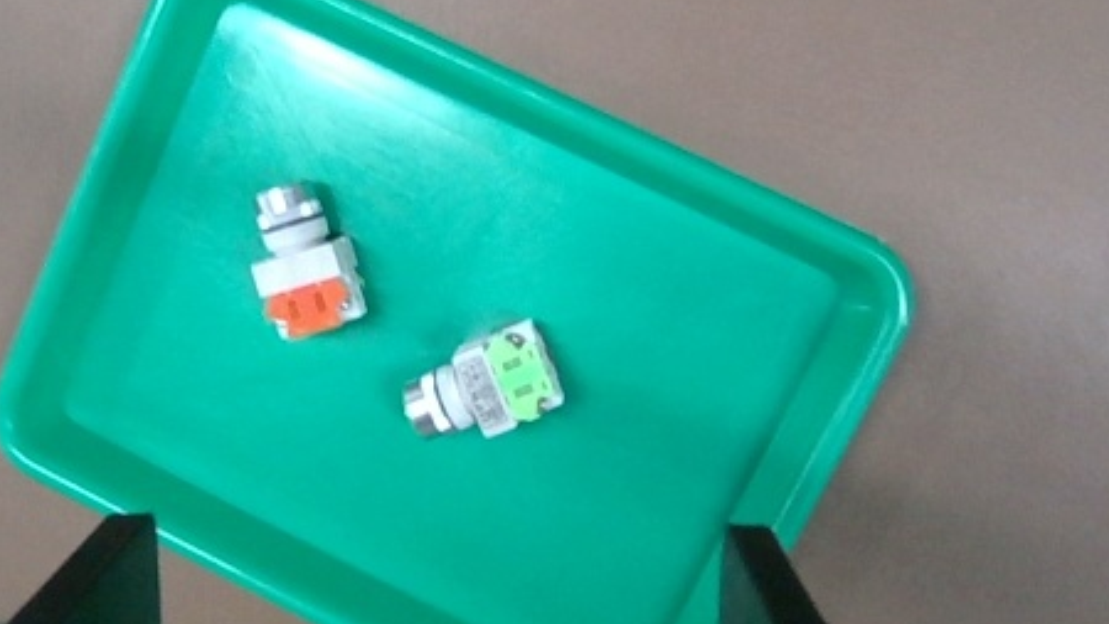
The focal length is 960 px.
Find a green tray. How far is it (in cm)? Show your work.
Pixel: (528, 566)
Edges: (79, 184), (798, 532)
Apparent size = √((798 − 79)² + (532 − 184)²) = 799 px
Physical size ≈ 33.6 cm
Distance from the camera = focal length × physical size / apparent size = 960 × 33.6 / 799 = 40.4 cm
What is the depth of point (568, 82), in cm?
40.6
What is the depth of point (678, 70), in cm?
40.1
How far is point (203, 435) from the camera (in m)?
0.438
